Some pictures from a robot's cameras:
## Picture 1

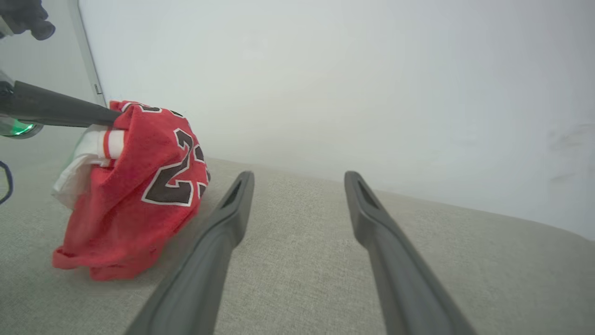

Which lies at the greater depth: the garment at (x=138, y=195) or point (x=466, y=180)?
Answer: The farther one is point (x=466, y=180).
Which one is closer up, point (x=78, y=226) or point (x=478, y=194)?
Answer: The closer one is point (x=78, y=226).
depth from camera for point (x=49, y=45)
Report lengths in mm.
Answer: Around 650 mm.
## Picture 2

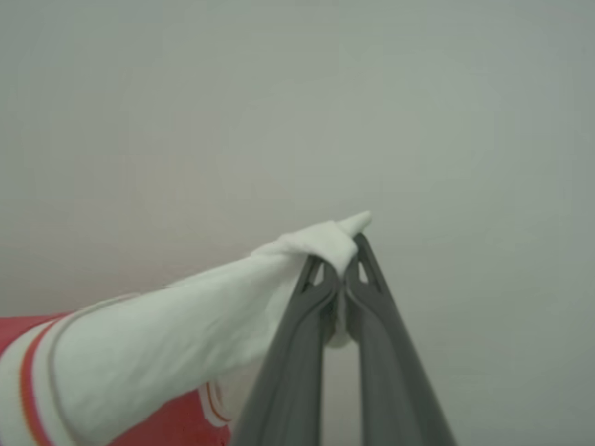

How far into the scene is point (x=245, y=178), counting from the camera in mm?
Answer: I'd say 290 mm.
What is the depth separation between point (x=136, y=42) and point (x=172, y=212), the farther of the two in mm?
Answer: Estimated 44 mm.
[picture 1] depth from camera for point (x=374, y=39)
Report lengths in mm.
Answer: Its depth is about 489 mm.
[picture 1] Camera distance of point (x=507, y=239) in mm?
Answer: About 309 mm from the camera.
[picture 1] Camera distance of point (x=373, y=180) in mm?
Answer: It's about 603 mm away.
